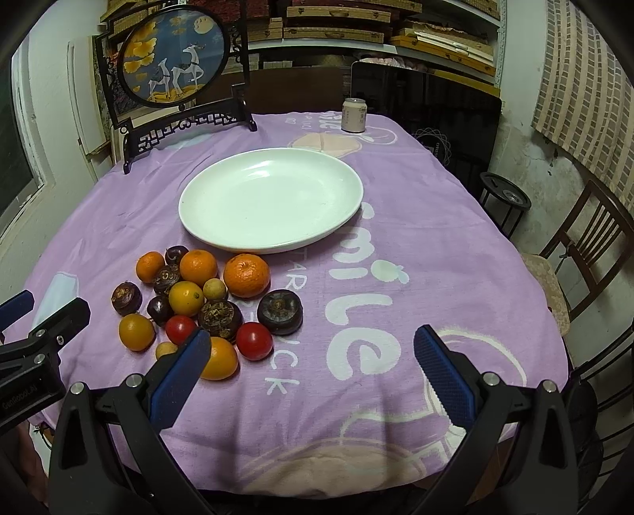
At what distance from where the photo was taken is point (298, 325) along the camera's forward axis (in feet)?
0.671

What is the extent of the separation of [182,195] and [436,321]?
0.352 m

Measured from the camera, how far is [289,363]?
19.0cm

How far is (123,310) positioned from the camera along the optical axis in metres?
0.201

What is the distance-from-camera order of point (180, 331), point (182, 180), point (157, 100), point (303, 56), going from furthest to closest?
point (303, 56), point (157, 100), point (182, 180), point (180, 331)

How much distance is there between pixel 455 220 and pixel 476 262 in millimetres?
83

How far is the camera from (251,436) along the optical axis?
0.458 ft

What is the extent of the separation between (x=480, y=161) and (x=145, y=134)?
170.6 centimetres

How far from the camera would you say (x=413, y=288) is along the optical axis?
0.238m

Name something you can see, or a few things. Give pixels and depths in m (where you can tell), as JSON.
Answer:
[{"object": "white plate", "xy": [198, 214], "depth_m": 0.304}, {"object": "decorative round screen", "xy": [174, 60]}]

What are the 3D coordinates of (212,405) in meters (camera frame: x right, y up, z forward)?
(-0.081, -0.117, 0.156)

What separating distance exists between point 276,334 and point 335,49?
4.699 ft

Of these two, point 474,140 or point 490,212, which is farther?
point 490,212

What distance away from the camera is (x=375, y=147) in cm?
48.9

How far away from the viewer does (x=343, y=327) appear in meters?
0.214

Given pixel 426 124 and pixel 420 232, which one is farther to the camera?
pixel 426 124

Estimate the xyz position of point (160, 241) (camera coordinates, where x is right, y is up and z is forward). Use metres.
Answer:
(-0.208, 0.023, 0.283)

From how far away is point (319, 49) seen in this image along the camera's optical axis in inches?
37.63
